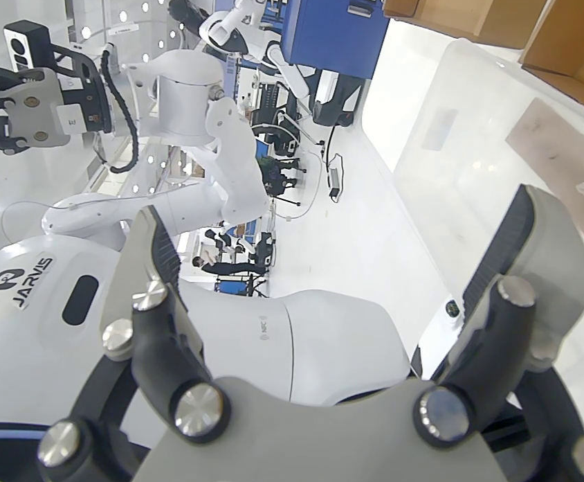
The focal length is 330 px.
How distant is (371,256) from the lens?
2.036 m

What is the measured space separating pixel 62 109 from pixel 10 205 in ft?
17.575

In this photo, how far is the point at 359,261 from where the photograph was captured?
2.175 metres

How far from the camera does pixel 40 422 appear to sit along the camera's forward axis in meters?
0.326

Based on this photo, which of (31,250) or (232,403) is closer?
(232,403)

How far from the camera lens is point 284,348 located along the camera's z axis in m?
0.482

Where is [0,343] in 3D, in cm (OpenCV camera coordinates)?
(-27.9, 9.9, 33.7)

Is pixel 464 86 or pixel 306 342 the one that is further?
pixel 306 342

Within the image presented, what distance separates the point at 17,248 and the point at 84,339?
160 millimetres

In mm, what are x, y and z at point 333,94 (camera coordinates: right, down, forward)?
(290, -941, 2017)

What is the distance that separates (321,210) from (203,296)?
8.058ft

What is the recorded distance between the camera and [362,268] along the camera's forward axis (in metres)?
2.133

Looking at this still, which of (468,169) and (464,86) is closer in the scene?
(464,86)

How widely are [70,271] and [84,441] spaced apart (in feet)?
1.333

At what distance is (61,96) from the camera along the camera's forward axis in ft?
1.014

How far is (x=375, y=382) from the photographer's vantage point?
19.29 inches

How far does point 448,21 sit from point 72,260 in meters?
0.629

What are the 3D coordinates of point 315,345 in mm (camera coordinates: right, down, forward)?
(38, 145, 493)

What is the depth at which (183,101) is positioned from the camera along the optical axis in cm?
36.5

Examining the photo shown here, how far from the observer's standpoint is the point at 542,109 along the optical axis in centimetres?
31.4

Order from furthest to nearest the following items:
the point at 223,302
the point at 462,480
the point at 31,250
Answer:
the point at 223,302, the point at 31,250, the point at 462,480

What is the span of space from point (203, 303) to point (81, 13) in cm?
638.3

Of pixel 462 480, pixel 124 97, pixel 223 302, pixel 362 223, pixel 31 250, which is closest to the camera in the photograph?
pixel 462 480
